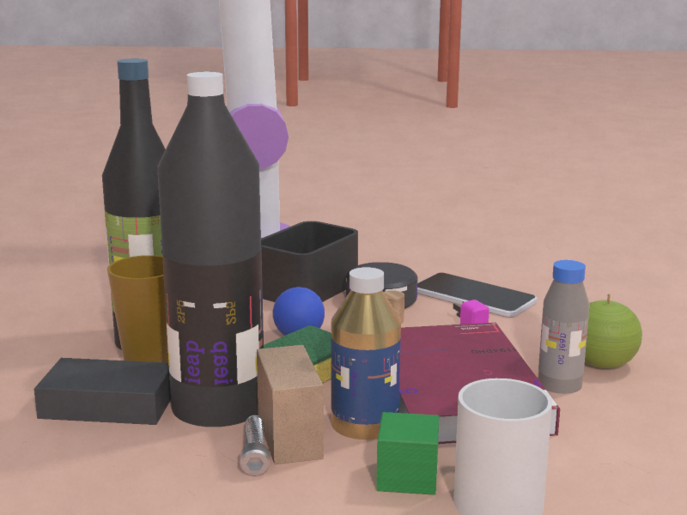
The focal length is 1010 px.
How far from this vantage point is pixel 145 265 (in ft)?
3.357

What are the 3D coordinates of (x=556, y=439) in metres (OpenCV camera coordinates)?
(0.189, 0.161, 0.893)

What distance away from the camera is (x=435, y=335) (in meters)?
1.041

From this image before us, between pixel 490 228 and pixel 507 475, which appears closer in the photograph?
pixel 507 475

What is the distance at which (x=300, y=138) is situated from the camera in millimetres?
2056

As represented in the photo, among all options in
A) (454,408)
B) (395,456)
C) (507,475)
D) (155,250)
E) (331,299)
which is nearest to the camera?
(507,475)

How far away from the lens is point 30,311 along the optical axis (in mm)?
1172

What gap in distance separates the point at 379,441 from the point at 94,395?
27.9cm

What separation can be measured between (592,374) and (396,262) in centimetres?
38.6

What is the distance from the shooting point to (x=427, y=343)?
1020 mm

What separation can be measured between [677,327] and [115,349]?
2.041 feet

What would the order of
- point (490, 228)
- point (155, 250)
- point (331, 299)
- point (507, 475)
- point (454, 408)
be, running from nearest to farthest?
point (507, 475) → point (454, 408) → point (155, 250) → point (331, 299) → point (490, 228)

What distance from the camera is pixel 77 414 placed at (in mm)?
918

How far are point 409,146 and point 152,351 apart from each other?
1096mm

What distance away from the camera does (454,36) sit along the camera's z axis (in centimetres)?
232.4

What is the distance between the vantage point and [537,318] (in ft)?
3.798

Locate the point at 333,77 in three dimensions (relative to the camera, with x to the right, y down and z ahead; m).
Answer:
(-0.027, -0.500, 2.799)

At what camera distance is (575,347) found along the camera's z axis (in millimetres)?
962

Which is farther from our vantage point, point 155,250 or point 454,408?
point 155,250

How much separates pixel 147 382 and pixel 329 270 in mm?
335

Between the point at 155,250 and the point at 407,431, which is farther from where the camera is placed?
the point at 155,250

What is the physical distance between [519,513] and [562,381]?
0.778ft

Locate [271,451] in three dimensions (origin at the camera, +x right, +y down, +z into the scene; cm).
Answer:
(-6.1, 16.5, 85.8)
